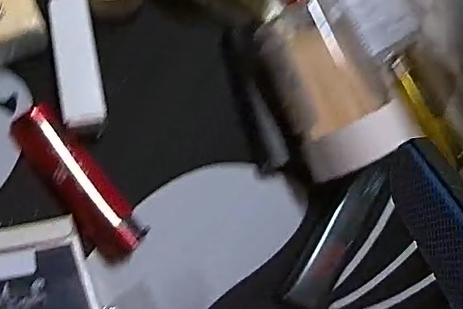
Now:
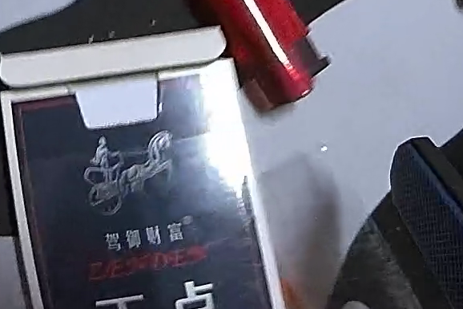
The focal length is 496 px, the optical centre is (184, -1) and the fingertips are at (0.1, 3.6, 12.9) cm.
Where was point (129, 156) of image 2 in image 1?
[21, 294]
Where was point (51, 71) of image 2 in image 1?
out of view
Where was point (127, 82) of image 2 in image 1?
[18, 251]
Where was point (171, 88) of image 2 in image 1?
[43, 254]
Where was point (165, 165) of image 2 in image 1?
[42, 297]
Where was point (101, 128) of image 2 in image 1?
[4, 279]
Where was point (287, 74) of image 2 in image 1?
[120, 240]
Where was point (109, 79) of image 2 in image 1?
[7, 250]
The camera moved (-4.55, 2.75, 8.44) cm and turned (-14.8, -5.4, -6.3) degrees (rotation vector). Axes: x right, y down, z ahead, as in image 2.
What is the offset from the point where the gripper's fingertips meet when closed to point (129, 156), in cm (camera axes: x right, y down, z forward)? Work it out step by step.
In image 1: (21, 294)
Lens distortion: too large to triangulate
Depth ≈ 11.1 cm
Right of the camera ≈ -1.3 cm
Down from the camera ≈ 3.7 cm
From the fingertips = (right, down, depth) - fingertips = (-1.3, 3.7, 11.1) - (0.1, 3.6, 12.9) = (-1.4, 0.1, -1.8) cm
Between the fingers? yes
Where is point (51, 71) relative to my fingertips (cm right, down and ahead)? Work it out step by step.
In image 1: out of view, so can't triangulate
Depth ≈ 11.6 cm
Right of the camera = (x - centre x) * depth / focal length = (51 - 184) * 11.6 / 496 = -3.1 cm
Down from the camera = (y - centre y) * depth / focal length = (71 - (-1)) * 11.6 / 496 = 1.7 cm
From the fingertips = (right, down, depth) - fingertips = (-3.1, 1.7, 11.6) - (0.1, 3.6, 12.9) = (-3.2, -1.9, -1.3) cm
Between the fingers? no
